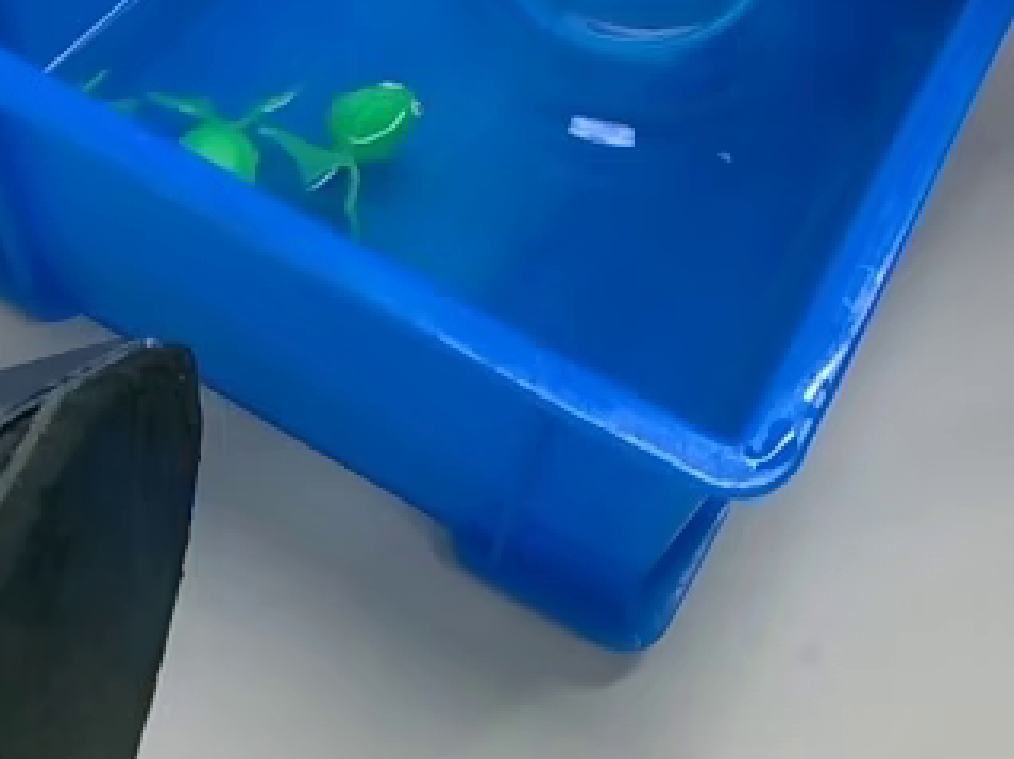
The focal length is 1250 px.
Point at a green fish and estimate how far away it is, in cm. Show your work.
Pixel: (368, 122)
Edges: (306, 184), (406, 91)
Span in pixels = √((406 - 306)² + (184 - 91)²) = 137 px
Real span ≈ 3.1 cm
Depth = focal length × real span / span in pixels = 1250 × 3.1 / 137 = 28.3 cm
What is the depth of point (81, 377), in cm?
7.7
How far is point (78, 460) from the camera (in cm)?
7.1
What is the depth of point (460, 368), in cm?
19.4
